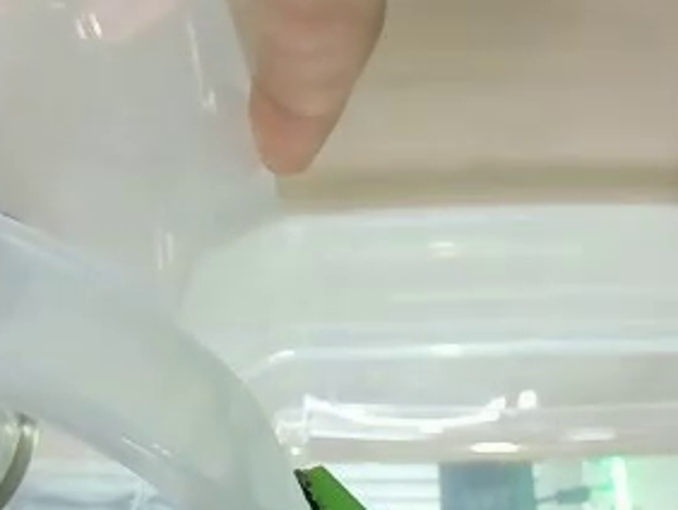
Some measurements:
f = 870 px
Q: quick q: the spot at x=518, y=460 under 41 inches from the cam? Write 1 for yes and 0 for no.
A: 1
Q: Depth-wise, the spot at x=424, y=405 or the spot at x=619, y=313: which comes first?
A: the spot at x=619, y=313
Q: Depth to the spot at x=614, y=78, please.
A: 13.0 inches
Q: How far away does the spot at x=320, y=265 sit from the point where this was shot?
A: 13.8 inches
Q: Work out how far the spot at x=573, y=232 is from the camera's viewpoint.
A: 14.3 inches
Q: camera to the spot at x=347, y=126 distance pls
A: 13.7 inches
